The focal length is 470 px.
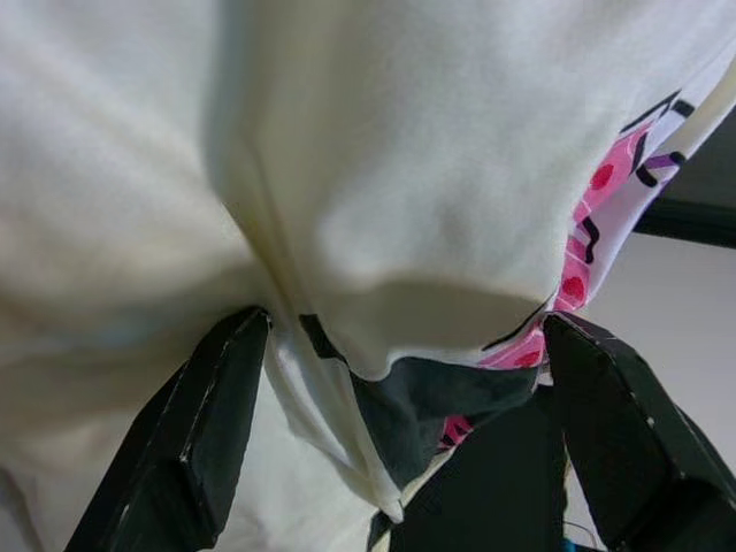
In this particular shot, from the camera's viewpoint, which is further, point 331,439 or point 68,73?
point 331,439

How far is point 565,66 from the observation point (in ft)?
0.227

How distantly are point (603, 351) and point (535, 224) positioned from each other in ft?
0.086

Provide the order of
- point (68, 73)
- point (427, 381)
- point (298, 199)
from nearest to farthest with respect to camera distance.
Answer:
point (68, 73) → point (298, 199) → point (427, 381)

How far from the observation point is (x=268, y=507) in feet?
0.488

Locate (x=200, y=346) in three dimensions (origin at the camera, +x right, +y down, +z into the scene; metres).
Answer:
(-0.033, 0.014, 0.090)

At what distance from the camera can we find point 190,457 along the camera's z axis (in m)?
0.069

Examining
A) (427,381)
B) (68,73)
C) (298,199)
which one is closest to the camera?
(68,73)

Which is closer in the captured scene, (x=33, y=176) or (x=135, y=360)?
(x=33, y=176)

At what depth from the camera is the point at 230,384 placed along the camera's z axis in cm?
8.7

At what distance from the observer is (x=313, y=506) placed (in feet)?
0.531

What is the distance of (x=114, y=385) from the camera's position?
9.8 centimetres

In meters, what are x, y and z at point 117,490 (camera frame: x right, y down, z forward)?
(-0.035, 0.030, 0.064)

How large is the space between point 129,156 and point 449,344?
0.072 meters

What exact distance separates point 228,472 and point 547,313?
7.3cm

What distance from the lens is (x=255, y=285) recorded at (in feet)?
0.322

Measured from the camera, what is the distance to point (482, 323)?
0.327 feet

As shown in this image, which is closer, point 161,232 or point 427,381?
point 161,232

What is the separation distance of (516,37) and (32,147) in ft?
0.220

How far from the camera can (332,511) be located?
0.169 meters

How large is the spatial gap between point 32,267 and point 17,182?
1.5 centimetres

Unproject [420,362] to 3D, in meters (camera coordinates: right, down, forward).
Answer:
(0.013, 0.023, 0.123)

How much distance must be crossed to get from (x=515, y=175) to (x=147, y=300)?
70mm
